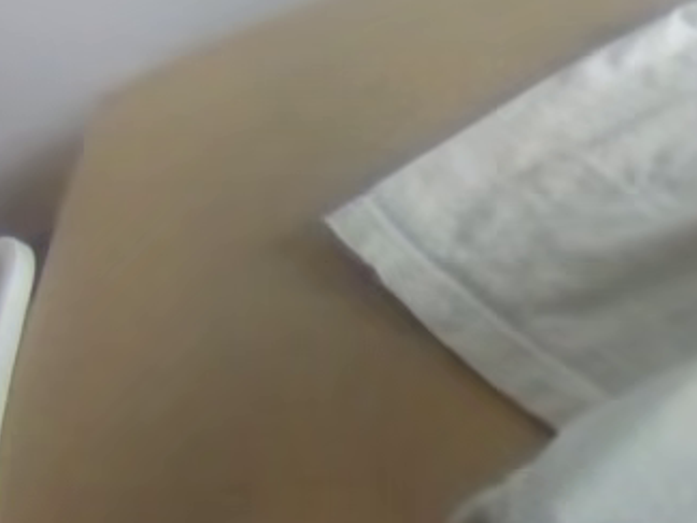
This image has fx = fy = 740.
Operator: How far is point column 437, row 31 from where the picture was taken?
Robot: 17.2 inches
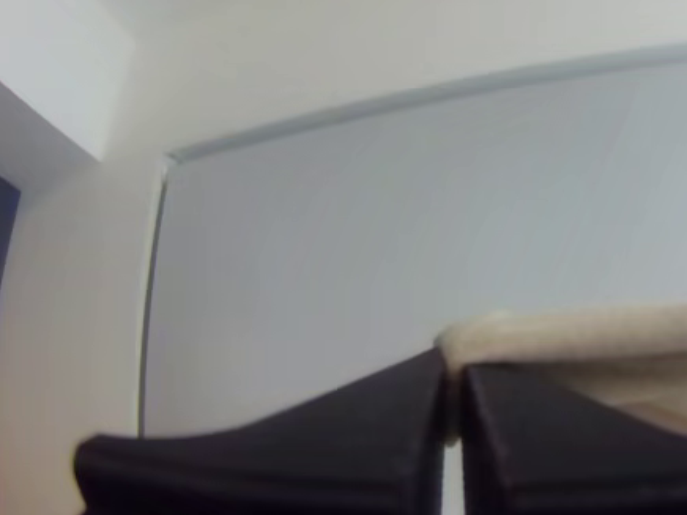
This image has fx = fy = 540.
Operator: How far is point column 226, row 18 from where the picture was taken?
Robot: 45.9 inches
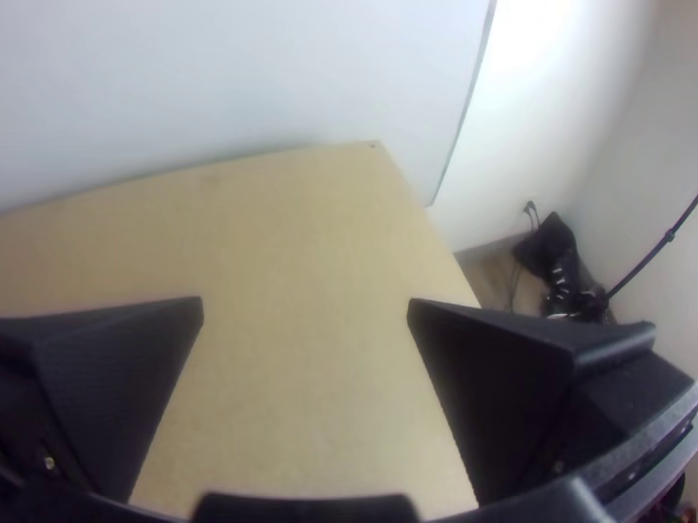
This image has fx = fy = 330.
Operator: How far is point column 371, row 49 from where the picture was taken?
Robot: 21.3 inches
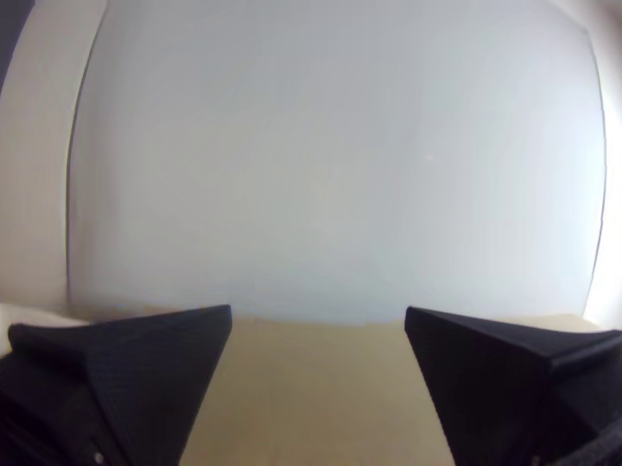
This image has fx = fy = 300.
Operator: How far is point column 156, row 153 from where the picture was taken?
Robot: 25.3 inches
